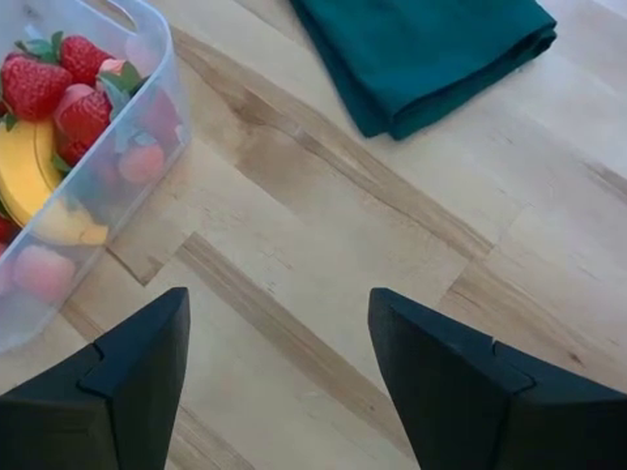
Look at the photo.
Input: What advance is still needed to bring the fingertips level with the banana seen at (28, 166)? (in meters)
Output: 0.134
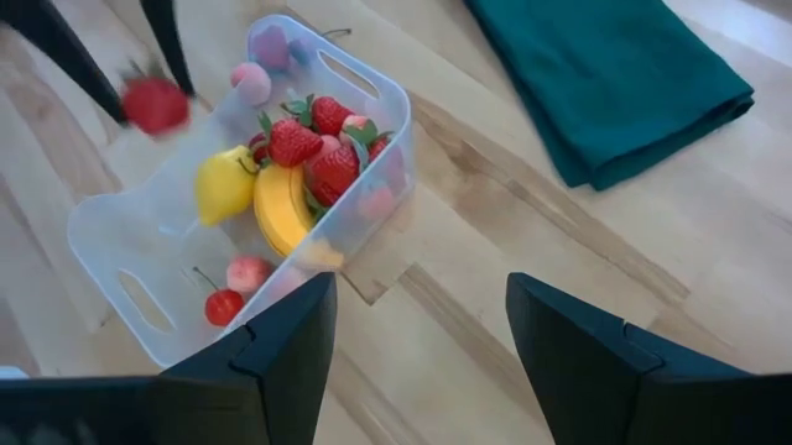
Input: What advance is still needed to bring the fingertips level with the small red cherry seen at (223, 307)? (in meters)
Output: 0.137
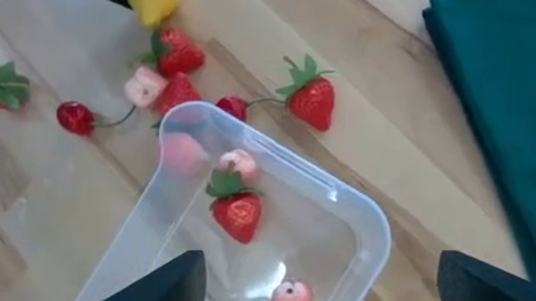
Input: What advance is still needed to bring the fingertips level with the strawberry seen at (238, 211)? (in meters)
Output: 0.162
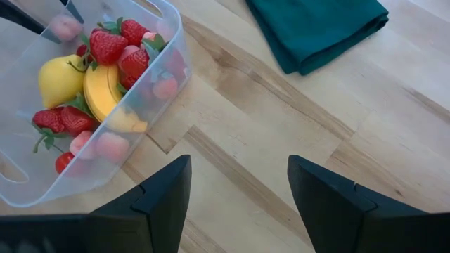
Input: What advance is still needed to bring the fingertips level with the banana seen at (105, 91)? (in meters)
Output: 0.132
